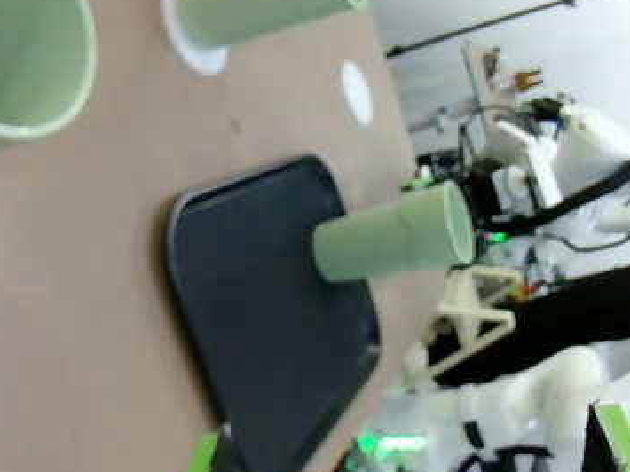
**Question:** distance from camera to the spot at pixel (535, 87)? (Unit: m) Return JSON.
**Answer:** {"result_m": 2.63}

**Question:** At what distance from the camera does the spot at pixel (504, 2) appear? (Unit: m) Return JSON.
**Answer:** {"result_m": 2.58}

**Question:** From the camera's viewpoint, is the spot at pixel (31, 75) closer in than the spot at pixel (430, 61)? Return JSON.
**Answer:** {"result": true}

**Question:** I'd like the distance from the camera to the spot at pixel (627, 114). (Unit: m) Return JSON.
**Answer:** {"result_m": 2.62}

